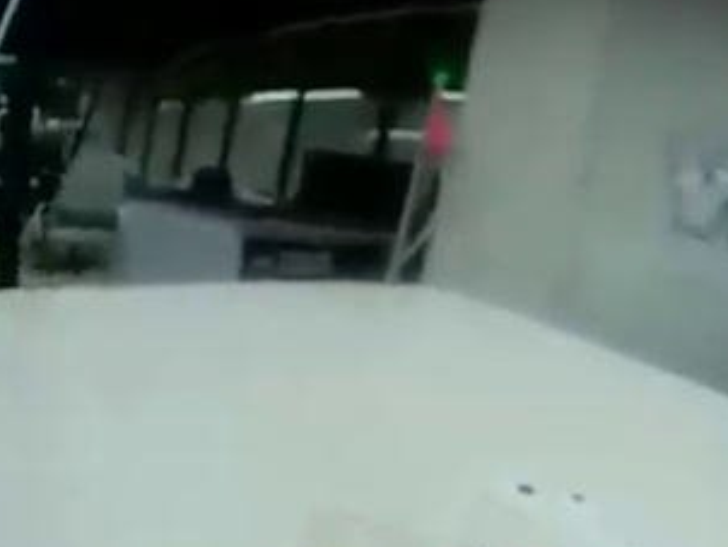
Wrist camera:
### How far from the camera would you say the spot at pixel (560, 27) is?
2.60 m

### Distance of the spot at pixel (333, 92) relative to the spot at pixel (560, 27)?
1.83 m

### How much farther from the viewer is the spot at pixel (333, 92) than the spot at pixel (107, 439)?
3.61 m

